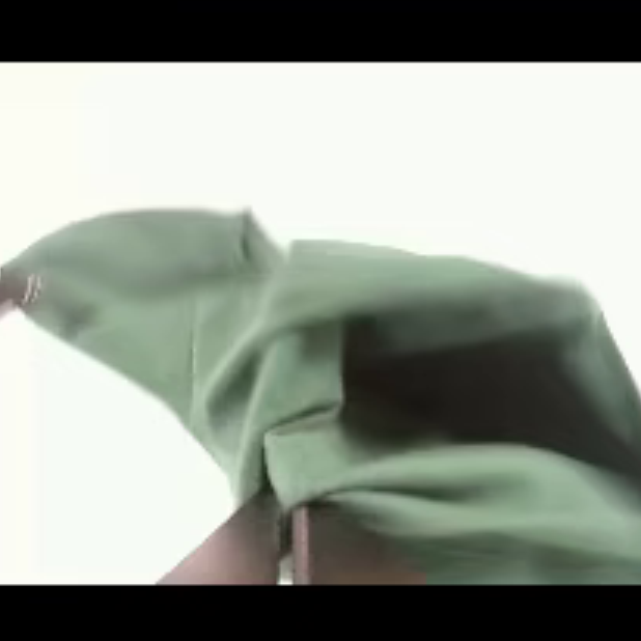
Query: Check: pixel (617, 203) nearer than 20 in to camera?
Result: Yes
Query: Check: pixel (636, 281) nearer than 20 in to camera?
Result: Yes
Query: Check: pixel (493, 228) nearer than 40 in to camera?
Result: Yes
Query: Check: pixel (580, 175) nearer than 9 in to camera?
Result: No
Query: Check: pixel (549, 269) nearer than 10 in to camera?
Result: No
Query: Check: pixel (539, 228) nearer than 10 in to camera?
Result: No
